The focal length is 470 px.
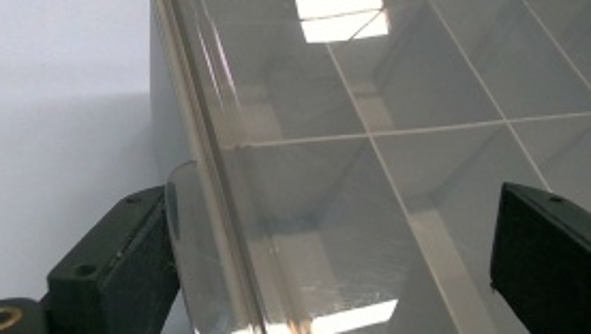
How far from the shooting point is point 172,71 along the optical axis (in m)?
0.11

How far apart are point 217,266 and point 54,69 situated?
0.533ft

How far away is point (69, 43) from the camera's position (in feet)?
0.68

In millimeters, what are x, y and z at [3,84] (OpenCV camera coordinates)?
(-119, -33, 187)

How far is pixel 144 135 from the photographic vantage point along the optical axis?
193 mm

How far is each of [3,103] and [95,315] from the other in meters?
0.15

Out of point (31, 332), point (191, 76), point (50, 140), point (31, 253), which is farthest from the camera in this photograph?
point (50, 140)

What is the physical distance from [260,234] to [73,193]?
113 mm

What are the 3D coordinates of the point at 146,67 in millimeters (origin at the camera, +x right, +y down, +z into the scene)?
(-68, -45, 213)

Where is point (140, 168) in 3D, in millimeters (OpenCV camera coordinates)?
(-62, 1, 184)

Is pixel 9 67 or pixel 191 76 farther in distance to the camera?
pixel 9 67

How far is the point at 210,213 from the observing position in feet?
0.26

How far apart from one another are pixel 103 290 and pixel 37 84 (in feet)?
0.53

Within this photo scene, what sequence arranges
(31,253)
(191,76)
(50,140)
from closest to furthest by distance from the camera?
(191,76)
(31,253)
(50,140)

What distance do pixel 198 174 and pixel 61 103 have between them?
136mm

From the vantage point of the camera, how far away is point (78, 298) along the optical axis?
62 millimetres

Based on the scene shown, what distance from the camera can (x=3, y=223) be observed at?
6.18 inches

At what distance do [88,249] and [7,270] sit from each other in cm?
10.3

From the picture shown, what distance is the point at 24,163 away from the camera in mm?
171

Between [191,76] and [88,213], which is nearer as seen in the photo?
[191,76]

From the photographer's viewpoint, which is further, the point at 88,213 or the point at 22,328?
the point at 88,213

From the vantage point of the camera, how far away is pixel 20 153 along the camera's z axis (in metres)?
0.17

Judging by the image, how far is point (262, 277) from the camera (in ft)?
0.26
